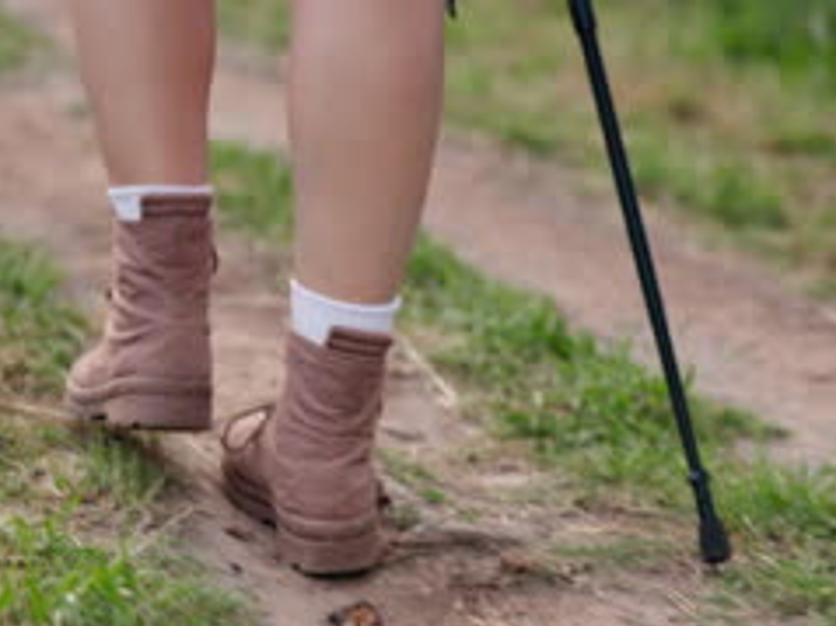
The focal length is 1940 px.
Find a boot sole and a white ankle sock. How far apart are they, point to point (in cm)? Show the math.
Boot sole: pixel (306, 547), depth ≈ 159.2 cm
White ankle sock: pixel (337, 316), depth ≈ 153.5 cm
Difference in the image plane ≈ 18.7 cm
Depth difference = 159.2 - 153.5 = 5.7 cm
Total distance = √(difference in the image plane² + depth difference²) = √(18.7² + 5.7²) = 19.5 cm
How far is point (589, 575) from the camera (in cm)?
166.5
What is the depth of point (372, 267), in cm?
152.1
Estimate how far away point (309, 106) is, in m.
1.477
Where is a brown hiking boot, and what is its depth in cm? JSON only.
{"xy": [316, 456], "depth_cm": 158.7}
